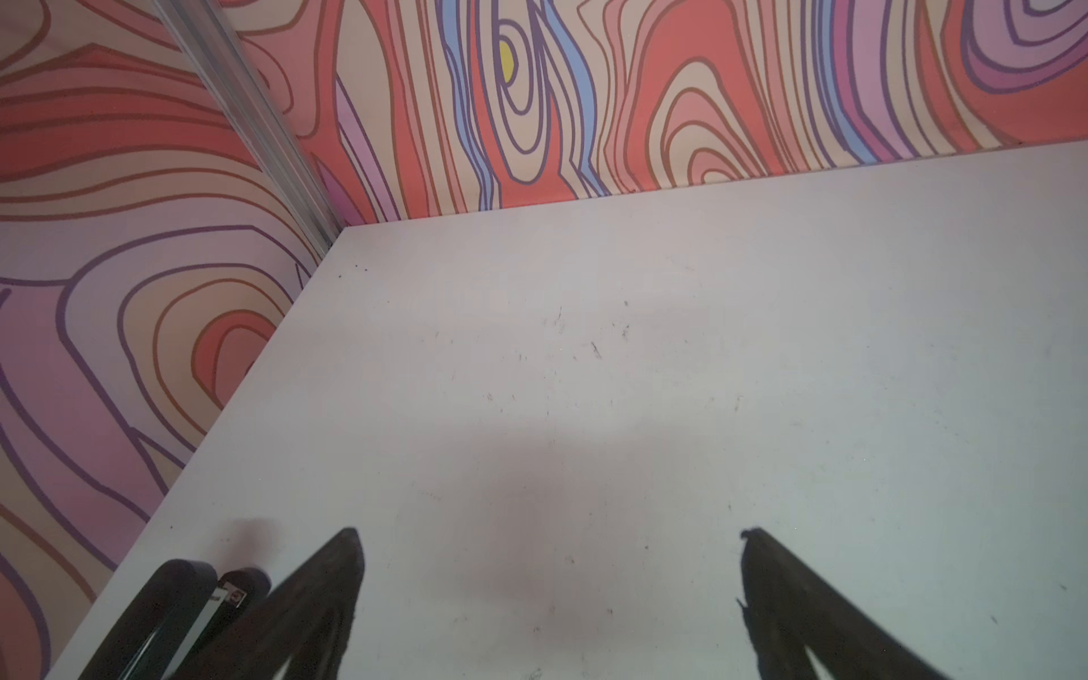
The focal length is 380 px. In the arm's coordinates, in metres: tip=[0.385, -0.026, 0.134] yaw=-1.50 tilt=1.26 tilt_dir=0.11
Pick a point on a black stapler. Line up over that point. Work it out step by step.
Black stapler: pixel (177, 613)
Spot straight below the gripper: (579, 643)
Error right in the image ~ -0.189 m
Error up in the image ~ 0.010 m
Image right, in the arm's axes = (cos(yaw), sin(yaw)) = (cos(-1.50), sin(-1.50)) = (0.071, -0.997)
Image up, in the arm's axes = (-sin(yaw), cos(yaw)) = (0.997, 0.071)
Move = error right * image right + error up * image up = -0.189 * (0.071, -0.997) + 0.010 * (0.997, 0.071) = (-0.003, 0.189) m
Target = tip + move = (0.385, -0.026) + (-0.003, 0.189) = (0.382, 0.163) m
Length of the move = sqrt((-0.003)**2 + 0.189**2) = 0.189 m
Lined up before moving (within 0.02 m)? 0.189 >= 0.02, so no
